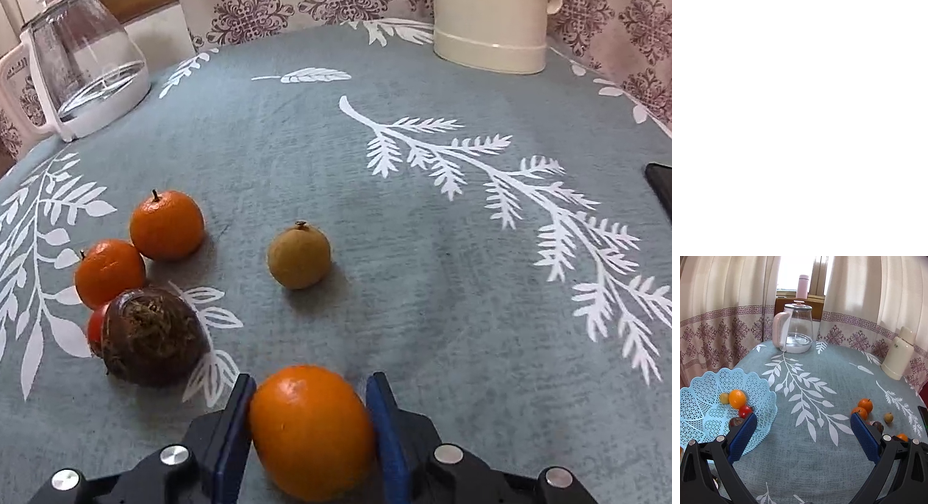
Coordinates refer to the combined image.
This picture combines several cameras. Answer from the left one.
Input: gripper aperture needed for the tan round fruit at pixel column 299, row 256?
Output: 28 millimeters.
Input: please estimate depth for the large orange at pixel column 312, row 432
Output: 93 millimeters.
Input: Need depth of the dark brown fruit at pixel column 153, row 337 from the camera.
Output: 134 millimeters.
